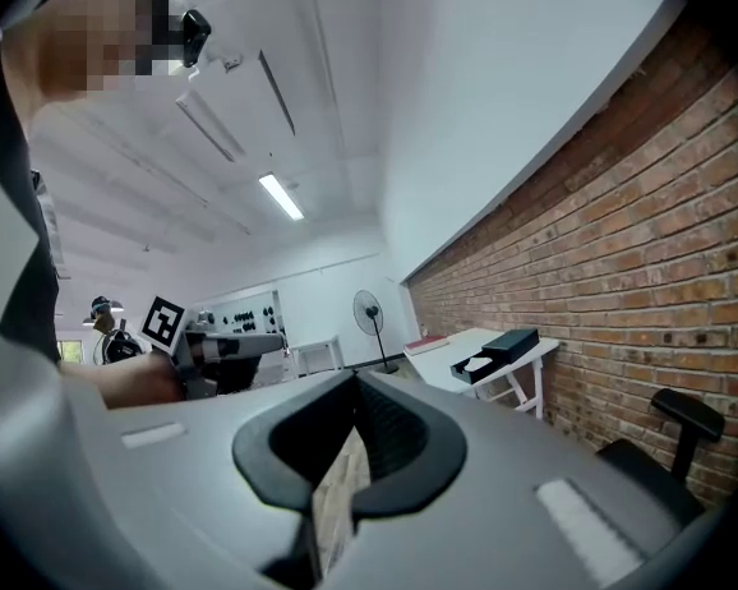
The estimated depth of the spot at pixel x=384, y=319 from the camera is 375.7 centimetres.
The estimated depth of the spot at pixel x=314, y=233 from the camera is 385.8 centimetres.
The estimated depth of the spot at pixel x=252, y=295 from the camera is 387.4 centimetres.
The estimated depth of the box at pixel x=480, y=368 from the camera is 65.4 centimetres.
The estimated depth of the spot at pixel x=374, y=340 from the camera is 373.3 centimetres.
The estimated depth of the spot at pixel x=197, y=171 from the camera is 181.1 centimetres.
